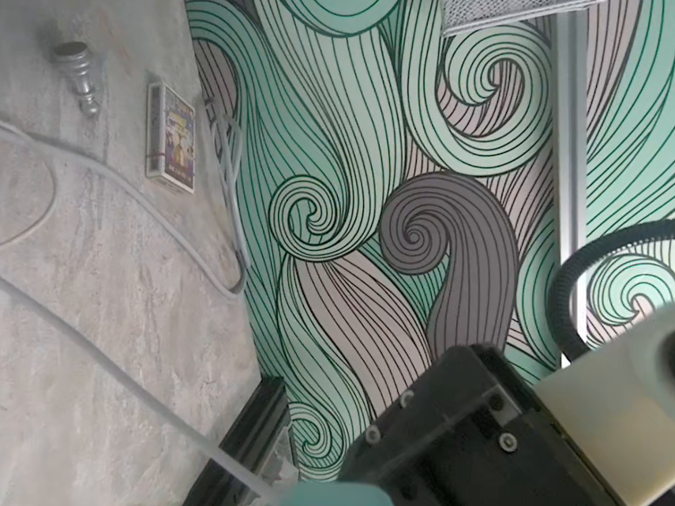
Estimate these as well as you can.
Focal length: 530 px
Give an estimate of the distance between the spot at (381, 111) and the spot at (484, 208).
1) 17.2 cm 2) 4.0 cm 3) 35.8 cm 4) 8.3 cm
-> 1
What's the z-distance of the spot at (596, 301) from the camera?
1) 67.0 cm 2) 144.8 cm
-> 1
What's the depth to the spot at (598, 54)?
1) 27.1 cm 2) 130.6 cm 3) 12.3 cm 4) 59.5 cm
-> 4
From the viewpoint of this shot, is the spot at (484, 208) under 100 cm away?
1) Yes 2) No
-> 1
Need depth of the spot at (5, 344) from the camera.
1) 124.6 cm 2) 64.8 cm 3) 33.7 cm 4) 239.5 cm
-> 3
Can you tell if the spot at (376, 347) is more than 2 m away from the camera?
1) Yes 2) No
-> 2
